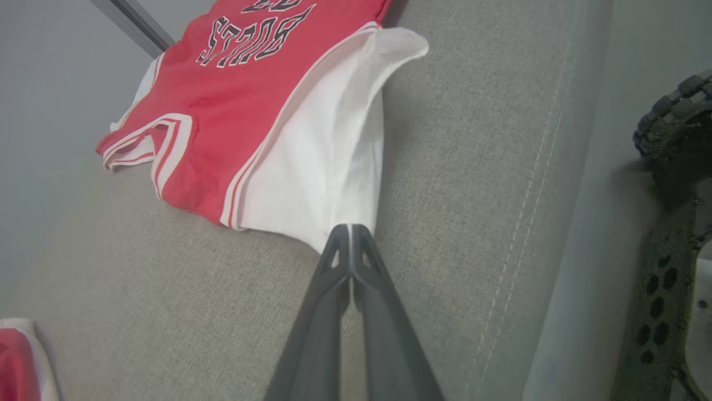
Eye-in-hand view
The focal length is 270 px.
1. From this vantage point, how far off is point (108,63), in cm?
Around 51.4 centimetres.
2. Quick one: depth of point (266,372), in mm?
Around 139 millimetres.
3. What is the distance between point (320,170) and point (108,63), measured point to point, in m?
Around 0.661 metres.
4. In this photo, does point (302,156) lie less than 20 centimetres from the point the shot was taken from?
Yes.
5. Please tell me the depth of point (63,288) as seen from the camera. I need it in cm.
Around 22.5 centimetres.
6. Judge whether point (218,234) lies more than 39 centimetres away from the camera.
No.
